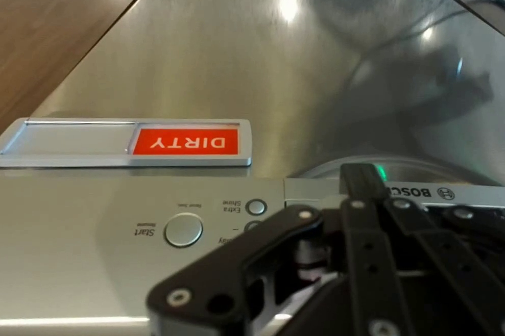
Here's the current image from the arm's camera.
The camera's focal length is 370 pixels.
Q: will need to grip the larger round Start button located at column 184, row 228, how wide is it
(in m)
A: ~0.022 metres
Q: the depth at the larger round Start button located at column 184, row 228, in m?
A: ~0.218 metres
